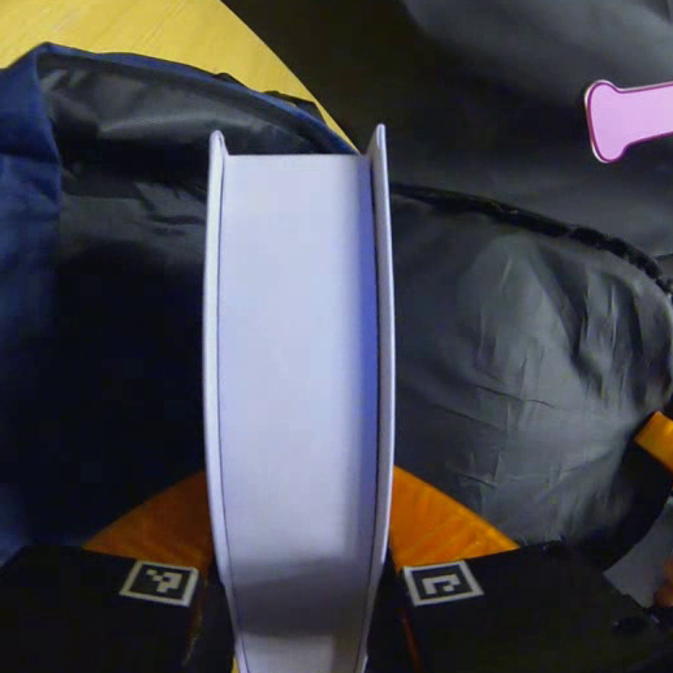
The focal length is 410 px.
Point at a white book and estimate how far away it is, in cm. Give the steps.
Position in the image: (297, 376)
Edges: (205, 408), (395, 408)
Size in the image = 395 − 205 = 190 px
Real size ≈ 4.2 cm
Depth = focal length × real size ÷ size in the image = 410 × 4.2 ÷ 190 = 9.1 cm
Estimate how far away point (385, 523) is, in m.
0.081
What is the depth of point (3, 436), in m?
0.113
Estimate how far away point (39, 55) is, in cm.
11.8
